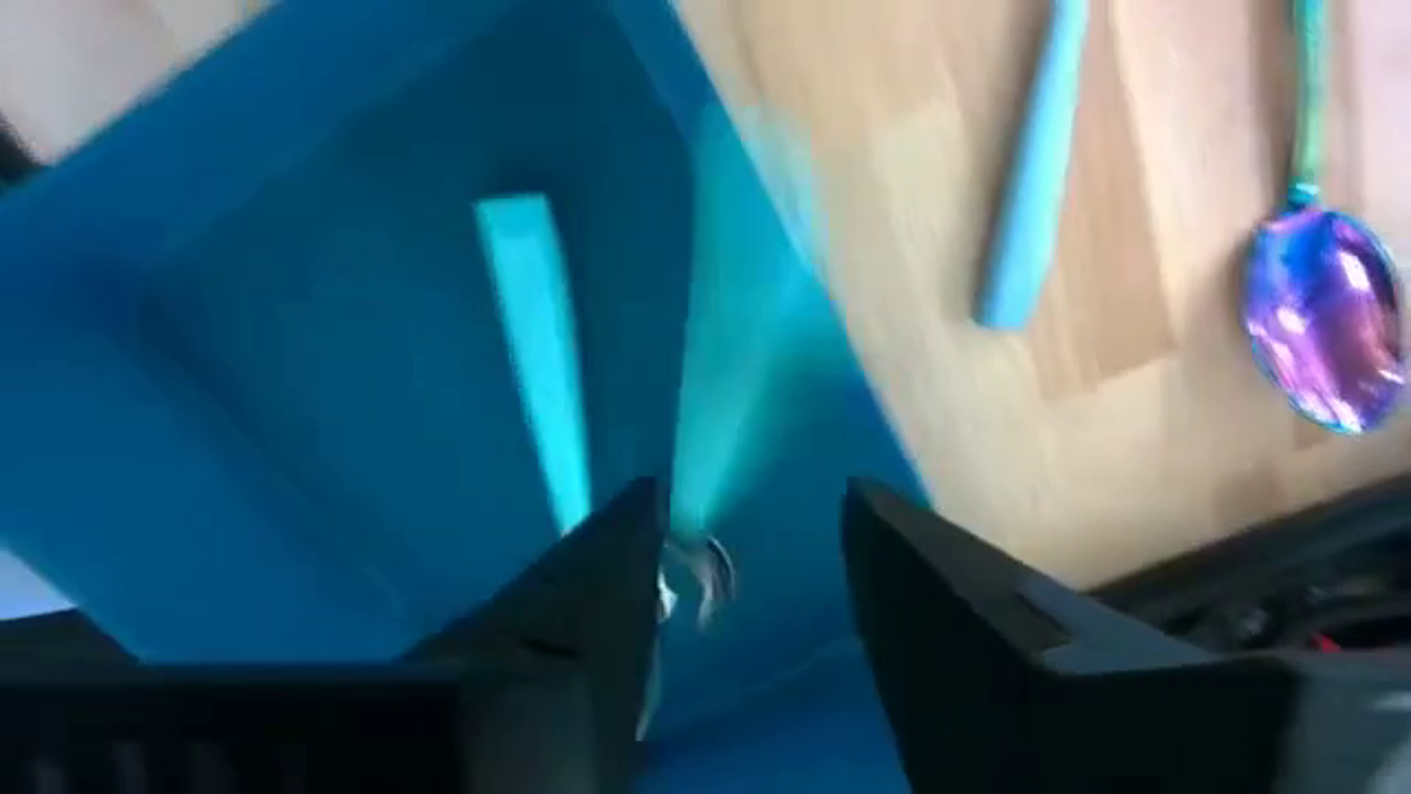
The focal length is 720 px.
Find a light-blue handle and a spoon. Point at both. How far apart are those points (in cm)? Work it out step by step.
Light-blue handle: at (1026, 232), depth ~ 20.1 cm
Spoon: at (1319, 276), depth ~ 20.2 cm
Gap across the image ~ 8.6 cm
Depth gap = 20.2 - 20.1 = 0.1 cm
Total distance = sqrt(gap across the image**2 + depth gap**2) = sqrt(8.6**2 + 0.1**2) = 8.6 cm
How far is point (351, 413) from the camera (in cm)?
22.5
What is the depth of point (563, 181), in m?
0.198
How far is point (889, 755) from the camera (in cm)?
23.7
